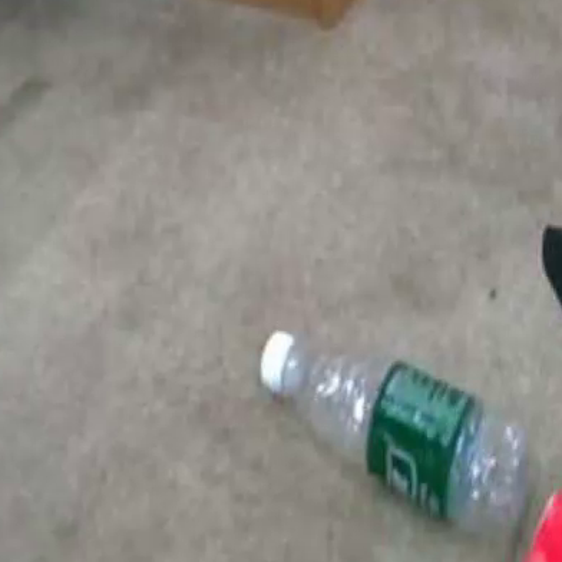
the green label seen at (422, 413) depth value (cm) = 42.5
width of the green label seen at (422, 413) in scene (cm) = 5.1
